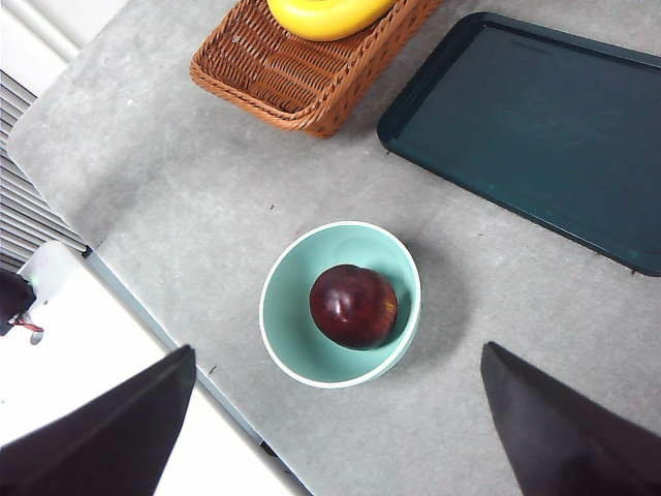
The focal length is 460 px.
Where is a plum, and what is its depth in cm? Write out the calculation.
Pixel: (353, 306)
Edges: (309, 306), (397, 306)
Span in pixels = 397 - 309 = 88 px
Physical span ≈ 6.3 cm
Depth = focal length · physical span / span in pixels = 460 · 6.3 / 88 = 32.9 cm
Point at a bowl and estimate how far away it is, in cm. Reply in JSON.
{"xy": [284, 331], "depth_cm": 35.1}
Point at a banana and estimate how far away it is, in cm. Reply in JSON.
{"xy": [325, 16], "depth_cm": 45.7}
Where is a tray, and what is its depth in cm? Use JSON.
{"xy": [537, 124], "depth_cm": 37.8}
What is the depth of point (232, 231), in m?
0.453
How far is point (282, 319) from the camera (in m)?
0.358
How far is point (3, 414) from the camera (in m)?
0.462
